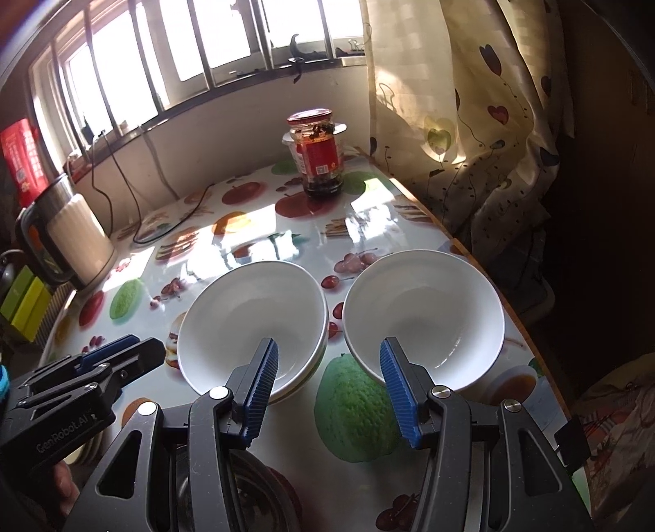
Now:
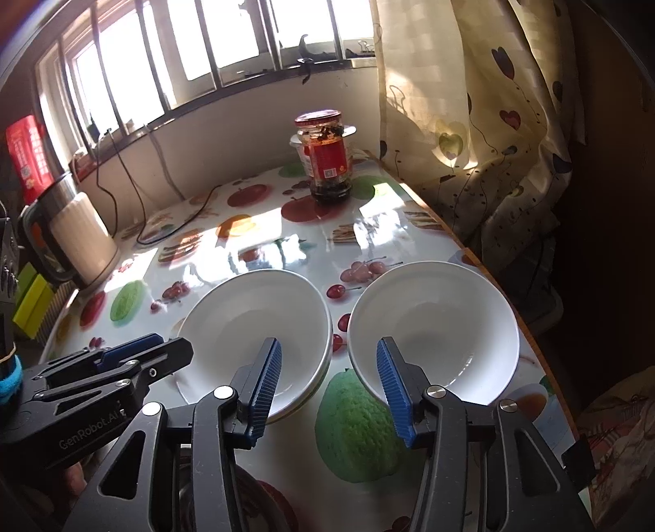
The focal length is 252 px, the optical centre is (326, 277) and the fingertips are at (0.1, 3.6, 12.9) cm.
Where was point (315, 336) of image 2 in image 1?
[311, 324]
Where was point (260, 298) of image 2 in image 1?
[258, 289]
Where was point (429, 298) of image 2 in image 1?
[418, 284]
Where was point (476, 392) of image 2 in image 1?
[465, 371]
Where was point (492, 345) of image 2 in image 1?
[479, 328]
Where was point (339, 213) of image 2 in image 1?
[332, 207]
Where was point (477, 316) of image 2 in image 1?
[465, 301]
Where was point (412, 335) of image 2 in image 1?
[403, 320]
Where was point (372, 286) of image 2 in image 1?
[363, 274]
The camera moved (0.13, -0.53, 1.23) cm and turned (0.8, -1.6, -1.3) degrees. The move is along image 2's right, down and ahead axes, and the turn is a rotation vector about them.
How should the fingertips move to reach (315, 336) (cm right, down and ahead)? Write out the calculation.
Same point in image 1: (311, 324)
Lens distortion: small
Corrected for the turn = (311, 324) rotated by (-0.8, 1.6, 1.3) degrees = (317, 327)
Parallax in y = 327 - 336 = -9 px, too small to triangulate
Depth by eye ≈ 14.4 cm
Right of the camera = (x - centre x) * depth / focal length = (315 - 326) * 14.4 / 252 = -0.6 cm
Down from the camera = (y - centre y) * depth / focal length = (336 - 277) * 14.4 / 252 = 3.4 cm
From the fingertips = (right, down, depth) - fingertips = (-0.6, 3.4, 14.4) - (0.1, 3.6, 12.9) = (-0.7, -0.2, 1.5) cm
Between the fingers? maybe
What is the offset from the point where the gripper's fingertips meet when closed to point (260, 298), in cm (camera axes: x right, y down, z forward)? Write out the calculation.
Same point in image 1: (258, 289)
Lens distortion: small
Corrected for the turn = (258, 289) rotated by (-0.8, 1.6, 1.3) degrees = (265, 291)
Parallax in y = 291 - 298 = -7 px, too small to triangulate
Depth by eye ≈ 17.2 cm
Right of the camera ≈ -4.7 cm
Down from the camera ≈ 1.4 cm
From the fingertips = (right, down, depth) - fingertips = (-4.7, 1.4, 17.2) - (0.1, 3.6, 12.9) = (-4.8, -2.2, 4.3) cm
Between the fingers? no
